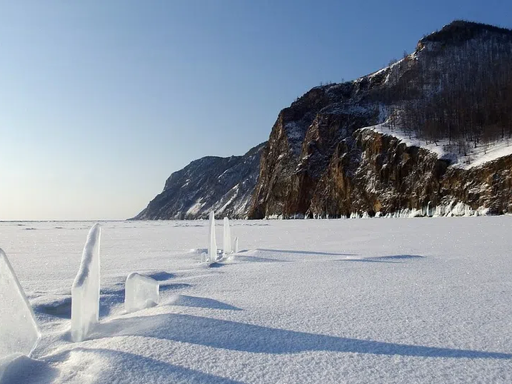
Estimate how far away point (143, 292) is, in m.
2.074
